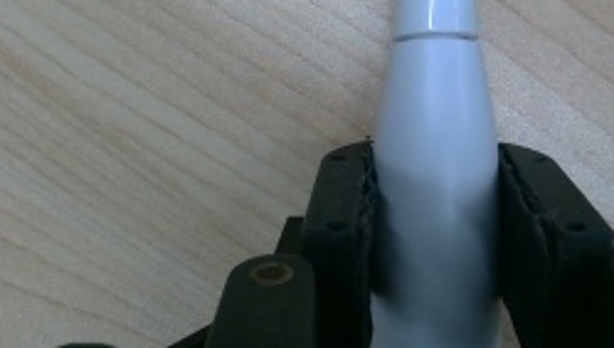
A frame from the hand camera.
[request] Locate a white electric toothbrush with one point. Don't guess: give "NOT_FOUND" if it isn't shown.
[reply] (435, 104)
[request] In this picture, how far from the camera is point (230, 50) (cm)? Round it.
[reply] 11 cm
